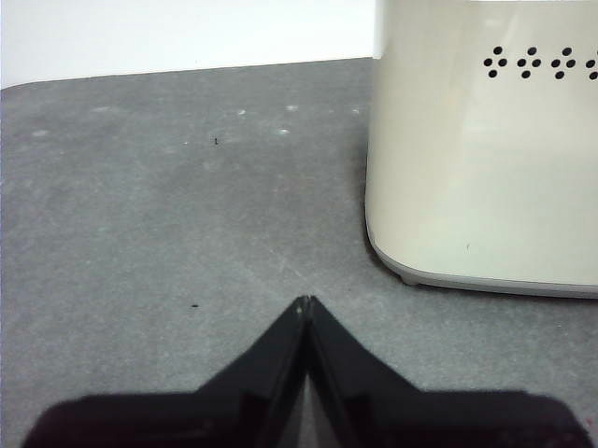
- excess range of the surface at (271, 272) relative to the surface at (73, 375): 6.0 cm
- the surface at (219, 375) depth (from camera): 8.6 cm
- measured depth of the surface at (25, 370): 24.0 cm
